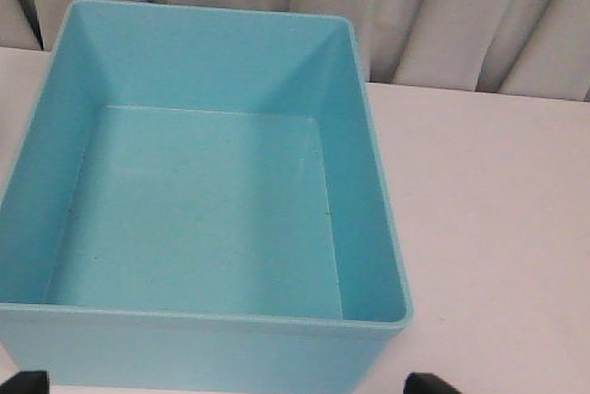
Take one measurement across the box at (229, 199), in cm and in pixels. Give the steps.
Real span ≈ 23.6 cm
Endpoints: (6, 188), (387, 207)
Span in pixels = sqrt((387 - 6)^2 + (207 - 188)^2) = 381 px
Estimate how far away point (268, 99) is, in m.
0.559
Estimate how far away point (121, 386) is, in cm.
39.1
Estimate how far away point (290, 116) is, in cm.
57.1
